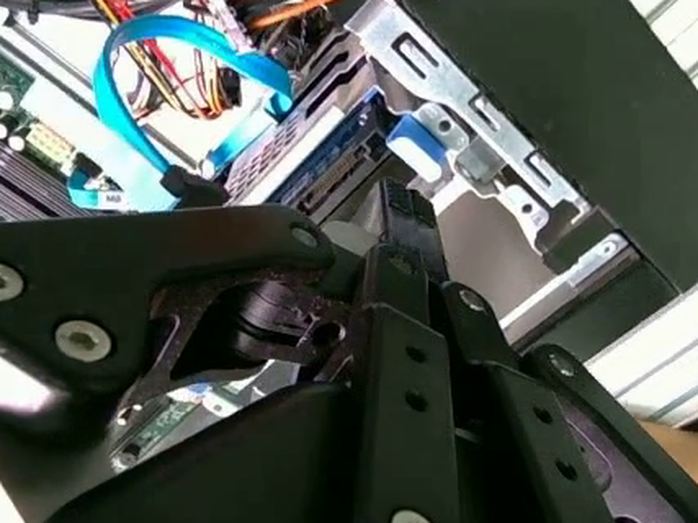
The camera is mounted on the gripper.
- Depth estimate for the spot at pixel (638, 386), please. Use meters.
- 0.437 m
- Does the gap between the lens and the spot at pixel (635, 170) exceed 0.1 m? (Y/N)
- Y
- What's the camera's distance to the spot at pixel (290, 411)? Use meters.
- 0.082 m
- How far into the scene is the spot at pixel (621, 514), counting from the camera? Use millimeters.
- 104 mm
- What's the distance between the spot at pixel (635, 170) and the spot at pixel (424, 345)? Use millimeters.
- 98 mm
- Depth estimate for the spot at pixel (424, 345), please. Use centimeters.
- 9.7 cm
